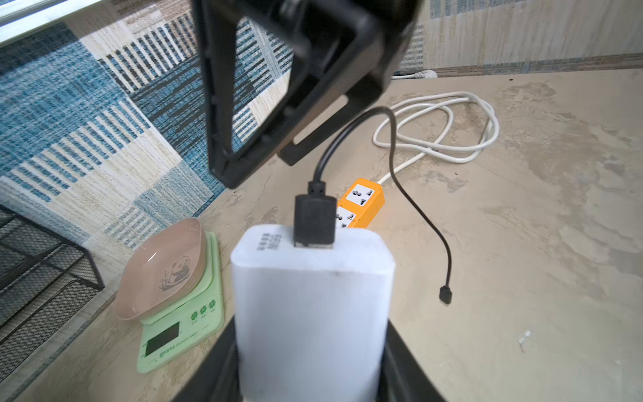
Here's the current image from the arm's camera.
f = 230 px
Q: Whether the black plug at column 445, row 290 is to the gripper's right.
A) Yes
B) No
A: A
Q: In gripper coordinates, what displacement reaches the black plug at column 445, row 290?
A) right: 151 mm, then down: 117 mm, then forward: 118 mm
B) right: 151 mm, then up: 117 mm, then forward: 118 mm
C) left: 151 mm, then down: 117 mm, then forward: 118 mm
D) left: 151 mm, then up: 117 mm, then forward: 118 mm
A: A
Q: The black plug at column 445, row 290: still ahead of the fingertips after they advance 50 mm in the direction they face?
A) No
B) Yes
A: B
